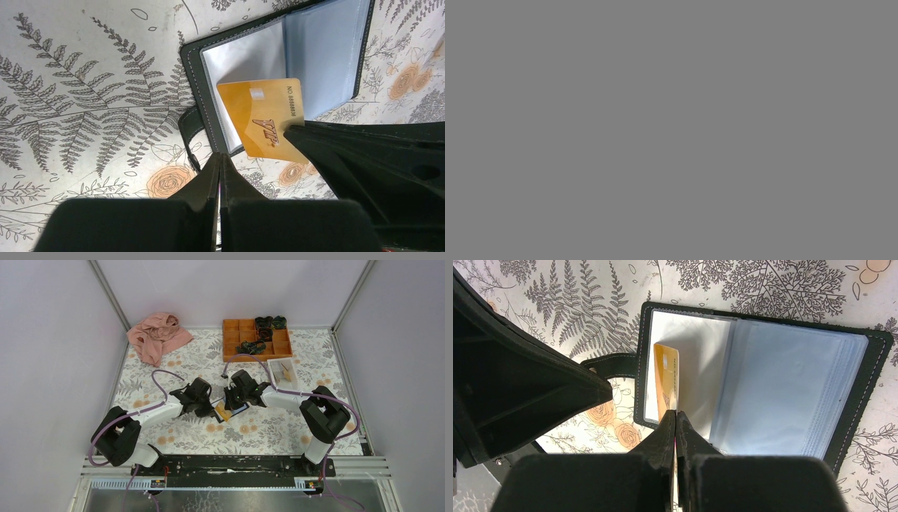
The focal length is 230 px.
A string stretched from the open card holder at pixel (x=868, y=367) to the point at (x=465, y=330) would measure 0.194 m.
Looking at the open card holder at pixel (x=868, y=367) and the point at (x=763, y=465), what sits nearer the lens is the point at (x=763, y=465).
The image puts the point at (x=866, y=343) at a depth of 0.125 m.
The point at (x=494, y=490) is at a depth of 0.352 m.
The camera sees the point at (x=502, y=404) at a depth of 0.111 m.
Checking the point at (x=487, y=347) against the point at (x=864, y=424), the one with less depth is the point at (x=487, y=347).
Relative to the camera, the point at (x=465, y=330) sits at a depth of 0.087 m.
